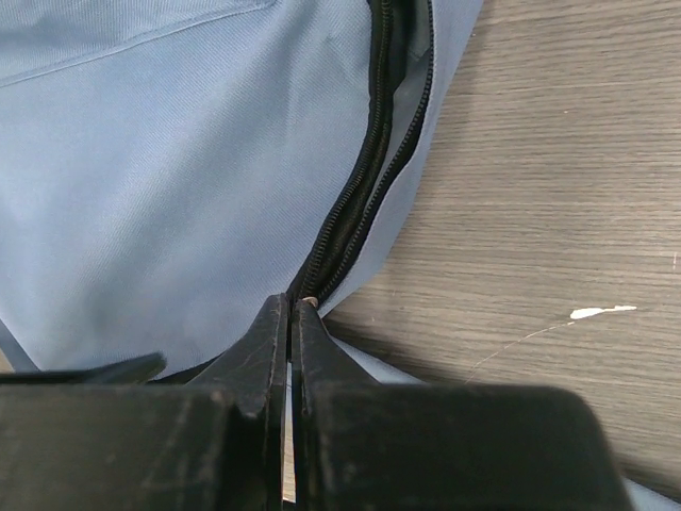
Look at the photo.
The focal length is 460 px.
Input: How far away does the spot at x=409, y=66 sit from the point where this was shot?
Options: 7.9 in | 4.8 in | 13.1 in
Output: 7.9 in
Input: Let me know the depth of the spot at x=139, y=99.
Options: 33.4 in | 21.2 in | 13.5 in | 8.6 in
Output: 8.6 in
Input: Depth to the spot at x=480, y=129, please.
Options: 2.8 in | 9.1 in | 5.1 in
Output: 9.1 in
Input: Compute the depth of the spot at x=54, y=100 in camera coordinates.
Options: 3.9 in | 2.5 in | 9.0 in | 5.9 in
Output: 9.0 in
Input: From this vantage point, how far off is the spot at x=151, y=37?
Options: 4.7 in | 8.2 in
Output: 8.2 in
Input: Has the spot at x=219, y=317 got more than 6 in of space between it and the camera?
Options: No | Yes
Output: Yes
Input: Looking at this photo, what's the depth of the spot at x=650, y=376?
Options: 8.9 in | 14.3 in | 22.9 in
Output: 8.9 in
